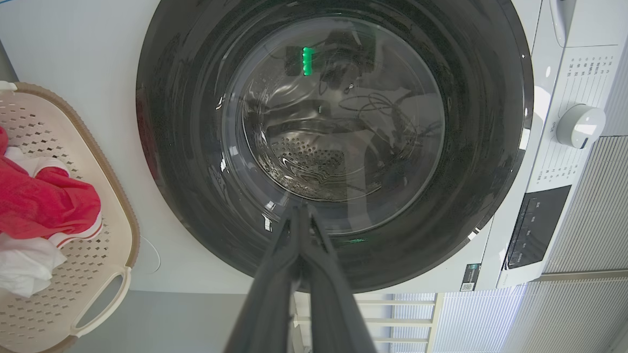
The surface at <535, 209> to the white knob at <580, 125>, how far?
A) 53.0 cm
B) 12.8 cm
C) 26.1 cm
B
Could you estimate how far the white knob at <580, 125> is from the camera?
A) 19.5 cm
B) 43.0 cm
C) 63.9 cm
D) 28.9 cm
D
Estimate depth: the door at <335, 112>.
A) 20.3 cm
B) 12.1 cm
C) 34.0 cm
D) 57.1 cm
C
